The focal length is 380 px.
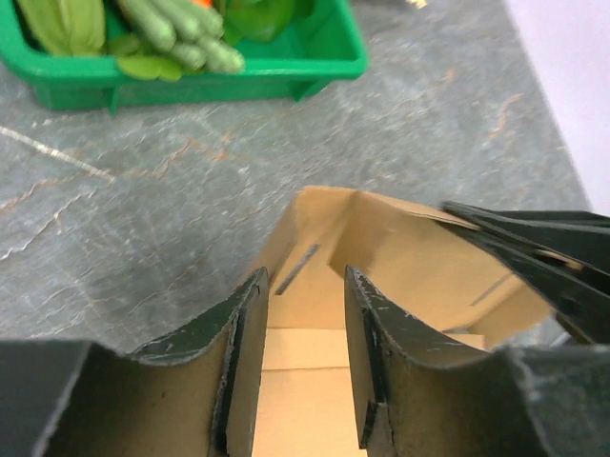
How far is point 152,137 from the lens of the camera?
0.261m

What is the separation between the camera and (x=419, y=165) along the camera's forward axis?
411 mm

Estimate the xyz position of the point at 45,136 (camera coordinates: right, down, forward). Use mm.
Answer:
(-162, -57, 226)

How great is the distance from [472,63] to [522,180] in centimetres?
18.4

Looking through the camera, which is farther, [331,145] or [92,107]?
[331,145]

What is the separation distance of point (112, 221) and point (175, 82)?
9.5 cm

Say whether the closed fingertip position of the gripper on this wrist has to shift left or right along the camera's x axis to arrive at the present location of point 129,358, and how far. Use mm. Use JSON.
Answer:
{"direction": "left", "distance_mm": 18}

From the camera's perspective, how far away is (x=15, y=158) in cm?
21.5

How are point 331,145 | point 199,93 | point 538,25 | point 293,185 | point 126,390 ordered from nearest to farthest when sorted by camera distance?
point 126,390, point 199,93, point 293,185, point 331,145, point 538,25

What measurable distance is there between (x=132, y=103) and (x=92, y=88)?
0.130 ft

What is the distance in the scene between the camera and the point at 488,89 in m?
0.541

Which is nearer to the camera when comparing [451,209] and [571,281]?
[571,281]

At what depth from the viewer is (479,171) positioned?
0.472m

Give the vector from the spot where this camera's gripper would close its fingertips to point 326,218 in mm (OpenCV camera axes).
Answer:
(10, -25, 32)

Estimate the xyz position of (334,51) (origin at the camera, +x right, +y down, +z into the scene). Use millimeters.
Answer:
(20, -155, 323)

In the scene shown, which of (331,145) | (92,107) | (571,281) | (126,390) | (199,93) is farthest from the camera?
(331,145)

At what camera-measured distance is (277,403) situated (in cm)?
25.4

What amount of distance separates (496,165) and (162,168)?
1.401ft

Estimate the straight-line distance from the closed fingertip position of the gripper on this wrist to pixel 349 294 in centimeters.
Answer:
2.6

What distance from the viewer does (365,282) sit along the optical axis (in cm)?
12.6

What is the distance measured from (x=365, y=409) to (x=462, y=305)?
0.747 ft

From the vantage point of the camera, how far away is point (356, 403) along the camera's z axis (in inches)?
4.39

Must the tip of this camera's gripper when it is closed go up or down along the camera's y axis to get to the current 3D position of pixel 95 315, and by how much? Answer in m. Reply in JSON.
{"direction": "down", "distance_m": 0.031}

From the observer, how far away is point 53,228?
216 millimetres

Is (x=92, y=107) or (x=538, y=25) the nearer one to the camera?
(x=92, y=107)

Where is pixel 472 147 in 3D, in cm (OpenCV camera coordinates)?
(20.7, -10.6, 47.7)

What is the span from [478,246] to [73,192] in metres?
0.234
